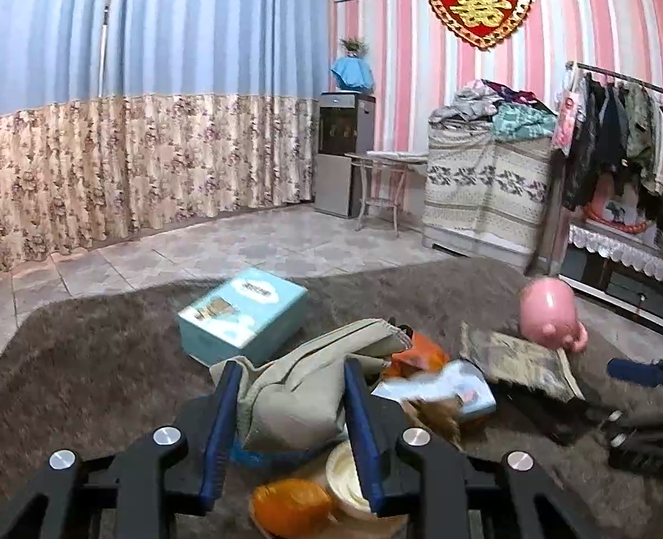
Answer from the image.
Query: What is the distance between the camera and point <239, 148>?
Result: That's 8.1 ft.
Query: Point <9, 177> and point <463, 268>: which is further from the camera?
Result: Point <9, 177> is farther.
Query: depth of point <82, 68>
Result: Close to 4.6 ft.
